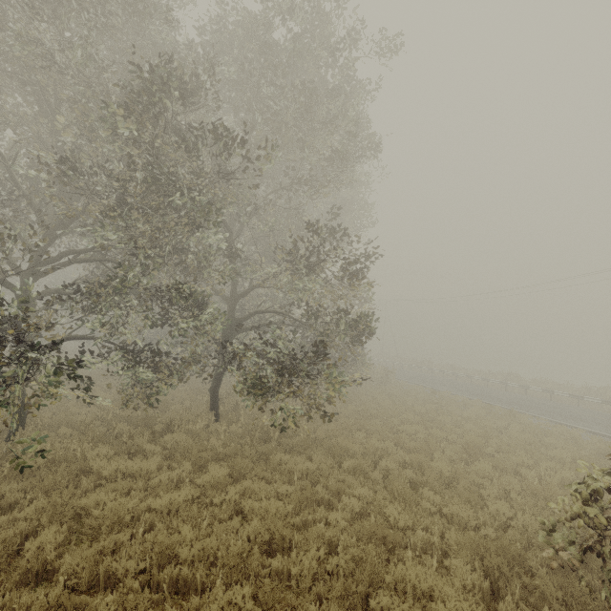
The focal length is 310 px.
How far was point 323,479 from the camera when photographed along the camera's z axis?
8.09m

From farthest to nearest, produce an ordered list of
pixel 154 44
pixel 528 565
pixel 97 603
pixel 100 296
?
pixel 154 44
pixel 100 296
pixel 528 565
pixel 97 603

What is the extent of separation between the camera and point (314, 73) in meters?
11.5

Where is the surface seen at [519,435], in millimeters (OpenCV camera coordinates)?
(9208, 5599, 13125)

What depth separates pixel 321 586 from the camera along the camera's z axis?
183 inches

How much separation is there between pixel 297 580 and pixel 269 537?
0.91 m

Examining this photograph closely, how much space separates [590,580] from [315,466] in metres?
5.63

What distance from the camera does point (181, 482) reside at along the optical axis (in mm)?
7773

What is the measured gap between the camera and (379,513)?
265 inches

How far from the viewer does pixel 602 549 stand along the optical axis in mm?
4758

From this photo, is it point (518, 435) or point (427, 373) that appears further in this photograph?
point (427, 373)

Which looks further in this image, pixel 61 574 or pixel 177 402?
pixel 177 402

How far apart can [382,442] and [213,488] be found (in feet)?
20.1

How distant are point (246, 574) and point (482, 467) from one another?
756 centimetres

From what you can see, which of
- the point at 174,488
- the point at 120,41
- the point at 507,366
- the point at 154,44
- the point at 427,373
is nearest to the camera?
the point at 174,488

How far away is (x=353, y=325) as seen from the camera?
1151 cm

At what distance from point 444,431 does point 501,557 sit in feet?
27.7

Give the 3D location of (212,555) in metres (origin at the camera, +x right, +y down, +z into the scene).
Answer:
(-1.59, 4.26, 5.21)

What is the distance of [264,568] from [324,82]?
1487 cm

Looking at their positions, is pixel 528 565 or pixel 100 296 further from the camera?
pixel 100 296

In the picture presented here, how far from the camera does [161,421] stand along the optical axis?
1084 cm

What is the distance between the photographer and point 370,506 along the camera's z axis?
22.2ft
